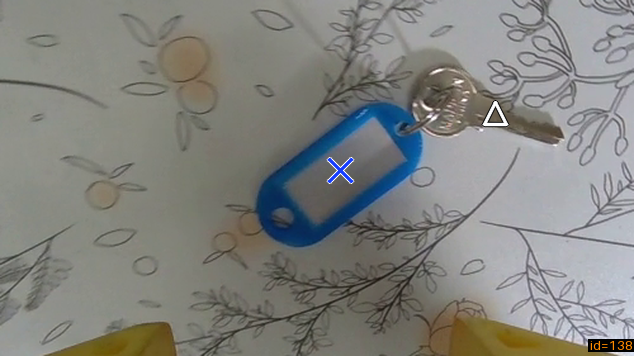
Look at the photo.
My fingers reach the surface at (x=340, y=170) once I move 8 millimeters to the right, 13 millimeters up and 48 millimeters forward.
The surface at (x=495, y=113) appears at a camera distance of 129 millimeters.
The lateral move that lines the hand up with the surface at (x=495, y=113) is 48 millimeters to the right.
